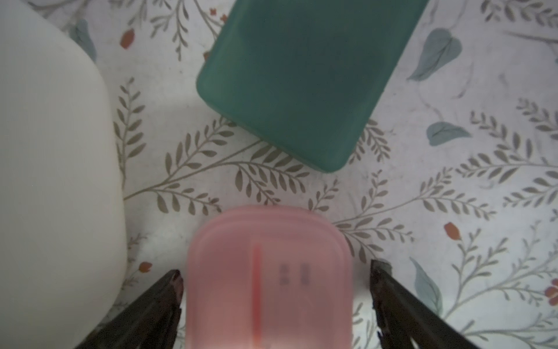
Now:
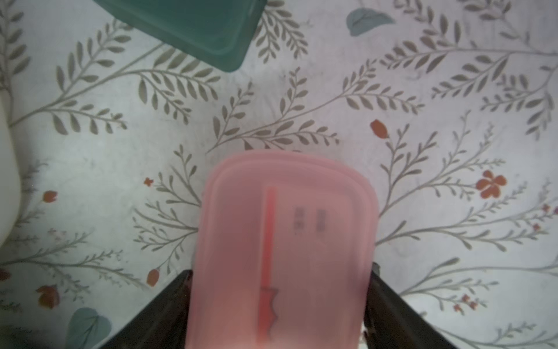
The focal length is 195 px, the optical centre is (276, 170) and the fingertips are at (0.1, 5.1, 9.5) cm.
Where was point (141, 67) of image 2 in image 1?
[239, 159]
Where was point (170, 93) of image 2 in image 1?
[263, 184]
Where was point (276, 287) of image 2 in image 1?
out of view
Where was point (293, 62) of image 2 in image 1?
[375, 165]
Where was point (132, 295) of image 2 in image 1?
out of view
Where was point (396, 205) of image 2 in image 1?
[466, 304]
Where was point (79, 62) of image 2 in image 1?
[186, 150]
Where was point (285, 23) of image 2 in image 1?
[371, 131]
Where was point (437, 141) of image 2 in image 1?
[507, 247]
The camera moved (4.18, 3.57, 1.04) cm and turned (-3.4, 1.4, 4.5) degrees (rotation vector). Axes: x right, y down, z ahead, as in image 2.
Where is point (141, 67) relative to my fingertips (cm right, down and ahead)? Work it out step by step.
Match in image 1: (239, 159)
Lens distortion: small
Corrected for the turn = (239, 159) rotated by (3.4, -1.4, -4.5) degrees = (233, 150)
Disparity in x = 233 - 141 = 92 px
Pixels from centre = 233 - 276 = -43 px
Depth = (focal length * move right - pixels from centre * move ahead) / disparity = (195 * 4.18 - (-43) * 1.04) / 92 = (815.1 - (-44.72)) / 92 = 859.82 / 92 = 9.3 cm
Right of the camera ~ -6.5 cm
Down from the camera ~ -4.6 cm
Offset = (right, down, depth) - fingertips = (-6.5, -4.6, 9.3) - (0.1, 5.1, 9.5) = (-6.6, -9.7, -0.2) cm
Would closing now pinch that exact spot? no
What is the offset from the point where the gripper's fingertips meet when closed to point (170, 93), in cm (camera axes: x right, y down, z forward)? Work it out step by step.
Match in image 1: (263, 184)
Lens distortion: small
Corrected for the turn = (263, 184) rotated by (3.4, -1.4, -4.5) degrees = (259, 174)
Disparity in x = 259 - 170 = 89 px
Pixels from centre = 259 - 276 = -17 px
Depth = (focal length * move right - pixels from centre * move ahead) / disparity = (195 * 4.18 - (-17) * 1.04) / 89 = (815.1 - (-17.68)) / 89 = 832.78 / 89 = 9.4 cm
Right of the camera ~ -5.1 cm
Down from the camera ~ -3.5 cm
Offset = (right, down, depth) - fingertips = (-5.1, -3.5, 9.4) - (0.1, 5.1, 9.5) = (-5.2, -8.6, -0.1) cm
Would closing now pinch that exact spot? no
